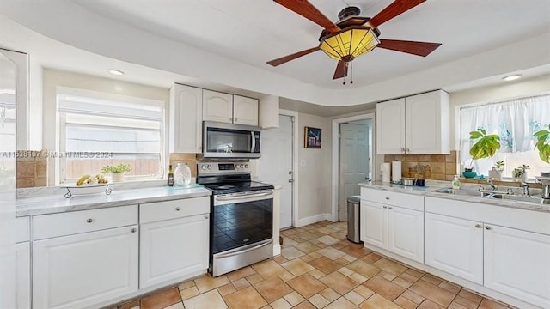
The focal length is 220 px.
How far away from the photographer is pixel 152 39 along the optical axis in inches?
79.7

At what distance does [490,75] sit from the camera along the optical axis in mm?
2248

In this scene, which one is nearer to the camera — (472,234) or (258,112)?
(472,234)

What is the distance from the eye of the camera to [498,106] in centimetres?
259

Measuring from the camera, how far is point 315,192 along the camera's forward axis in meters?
4.17

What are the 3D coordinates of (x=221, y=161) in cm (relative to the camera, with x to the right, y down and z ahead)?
(-74, 10, 295)

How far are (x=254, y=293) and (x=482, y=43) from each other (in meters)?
3.26

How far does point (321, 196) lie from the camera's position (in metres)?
4.27

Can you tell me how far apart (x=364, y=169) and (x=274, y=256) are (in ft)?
9.00

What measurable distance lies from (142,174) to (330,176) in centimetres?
319

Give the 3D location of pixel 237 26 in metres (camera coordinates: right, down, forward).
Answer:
(-0.32, -1.11, 1.85)

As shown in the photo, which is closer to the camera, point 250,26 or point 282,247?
point 250,26

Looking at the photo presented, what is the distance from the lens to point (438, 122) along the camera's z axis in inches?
104

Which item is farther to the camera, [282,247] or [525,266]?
[282,247]

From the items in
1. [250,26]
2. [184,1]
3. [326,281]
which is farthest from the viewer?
[326,281]

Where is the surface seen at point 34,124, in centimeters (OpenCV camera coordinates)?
(-212, -26, 190)

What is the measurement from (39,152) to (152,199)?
1226mm

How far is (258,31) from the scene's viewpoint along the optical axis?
192 cm

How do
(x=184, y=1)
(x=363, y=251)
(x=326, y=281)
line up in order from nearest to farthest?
1. (x=184, y=1)
2. (x=326, y=281)
3. (x=363, y=251)

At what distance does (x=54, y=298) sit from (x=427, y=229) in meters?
3.45

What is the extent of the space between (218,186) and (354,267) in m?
1.88

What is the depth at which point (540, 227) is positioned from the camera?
68.7 inches

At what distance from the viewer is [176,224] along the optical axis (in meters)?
2.12
